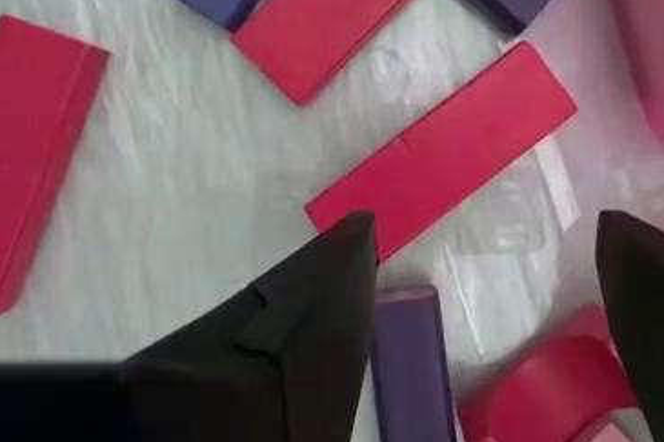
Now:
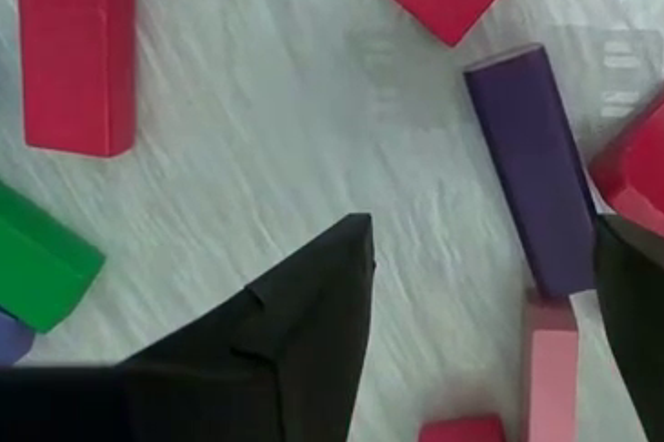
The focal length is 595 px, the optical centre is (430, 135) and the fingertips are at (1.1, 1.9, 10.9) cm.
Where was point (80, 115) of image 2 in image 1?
out of view
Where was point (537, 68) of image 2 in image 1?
[428, 310]
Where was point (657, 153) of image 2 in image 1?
[518, 408]
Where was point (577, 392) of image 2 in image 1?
out of view
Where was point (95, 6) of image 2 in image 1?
[29, 169]
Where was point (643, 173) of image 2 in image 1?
[503, 425]
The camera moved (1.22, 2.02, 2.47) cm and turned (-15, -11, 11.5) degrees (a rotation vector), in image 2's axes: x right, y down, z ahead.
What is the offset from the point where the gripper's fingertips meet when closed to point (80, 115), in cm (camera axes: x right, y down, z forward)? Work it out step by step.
Same point in image 1: out of view, so can't triangulate
Depth by eye ~ 18.2 cm
Right of the camera = (x - centre x) * depth / focal length = (80 - 430) * 18.2 / 595 = -10.7 cm
Down from the camera = (y - centre y) * depth / focal length = (115 - 135) * 18.2 / 595 = -0.6 cm
Offset = (right, down, depth) - fingertips = (-10.7, -0.6, 18.2) - (1.1, 1.9, 10.9) = (-11.8, -2.5, 7.3) cm
Between the fingers? no
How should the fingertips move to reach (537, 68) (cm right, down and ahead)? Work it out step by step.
Same point in image 1: (428, 310)
Lens distortion: small
Without the rotation = (428, 310) rotated by (15, 11, -11.5) degrees = (560, 138)
Shift in y = 138 - 68 = 70 px
Pixels from centre = 138 - 135 = 3 px
Depth = (focal length * move down - pixels from centre * move ahead) / shift = (595 * 2.02 - 3 * 2.47) / 70 = (1201.9 - 7.41) / 70 = 1194.49 / 70 = 17.1 cm
Right of the camera = (x - centre x) * depth / focal length = (537 - 430) * 17.1 / 595 = 3.1 cm
Down from the camera = (y - centre y) * depth / focal length = (68 - 135) * 17.1 / 595 = -1.9 cm
Offset = (right, down, depth) - fingertips = (3.1, -1.9, 17.1) - (1.1, 1.9, 10.9) = (2.0, -3.8, 6.2) cm
Between the fingers? no
